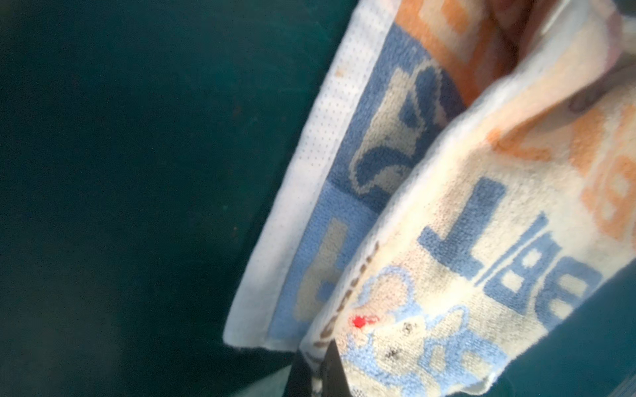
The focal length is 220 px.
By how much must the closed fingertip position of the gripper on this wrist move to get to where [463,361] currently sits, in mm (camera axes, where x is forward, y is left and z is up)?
(25, -81, -27)

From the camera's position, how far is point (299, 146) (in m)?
0.08

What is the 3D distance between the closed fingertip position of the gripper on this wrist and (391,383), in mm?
50

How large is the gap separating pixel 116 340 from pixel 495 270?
0.15m

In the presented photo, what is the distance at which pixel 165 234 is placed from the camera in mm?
68

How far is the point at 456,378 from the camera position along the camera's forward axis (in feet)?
0.39

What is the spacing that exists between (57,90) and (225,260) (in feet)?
0.19

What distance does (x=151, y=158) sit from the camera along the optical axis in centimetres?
6.3

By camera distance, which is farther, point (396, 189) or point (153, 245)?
point (396, 189)

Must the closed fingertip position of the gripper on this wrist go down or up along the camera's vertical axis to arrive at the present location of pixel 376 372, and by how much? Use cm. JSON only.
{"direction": "down", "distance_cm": 2.2}

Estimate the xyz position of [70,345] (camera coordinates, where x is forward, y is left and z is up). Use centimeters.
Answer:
(6.4, 7.1, -3.8)

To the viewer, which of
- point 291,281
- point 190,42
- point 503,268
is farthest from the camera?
point 503,268

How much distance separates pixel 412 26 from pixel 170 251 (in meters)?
0.11

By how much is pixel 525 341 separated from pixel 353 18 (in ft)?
0.58

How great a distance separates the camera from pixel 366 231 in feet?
0.30

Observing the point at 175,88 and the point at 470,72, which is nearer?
the point at 175,88

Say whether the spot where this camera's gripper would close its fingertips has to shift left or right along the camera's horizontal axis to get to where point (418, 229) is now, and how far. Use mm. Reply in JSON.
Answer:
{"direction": "right", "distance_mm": 45}

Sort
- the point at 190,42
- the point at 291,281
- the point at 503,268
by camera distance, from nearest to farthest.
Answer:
the point at 190,42
the point at 291,281
the point at 503,268

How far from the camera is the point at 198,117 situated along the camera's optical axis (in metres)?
0.07

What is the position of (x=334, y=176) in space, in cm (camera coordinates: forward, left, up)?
(8.4, -0.7, 1.0)

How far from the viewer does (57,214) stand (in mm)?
58

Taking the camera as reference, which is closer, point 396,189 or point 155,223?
point 155,223

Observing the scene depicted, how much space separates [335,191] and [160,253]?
6.1 centimetres

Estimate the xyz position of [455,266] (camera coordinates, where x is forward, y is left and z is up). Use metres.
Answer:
(0.102, -0.065, -0.026)

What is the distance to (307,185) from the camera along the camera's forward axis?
8.2cm

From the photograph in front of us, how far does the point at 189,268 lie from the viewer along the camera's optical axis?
7.3 centimetres

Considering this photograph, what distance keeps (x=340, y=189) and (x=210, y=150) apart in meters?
0.05
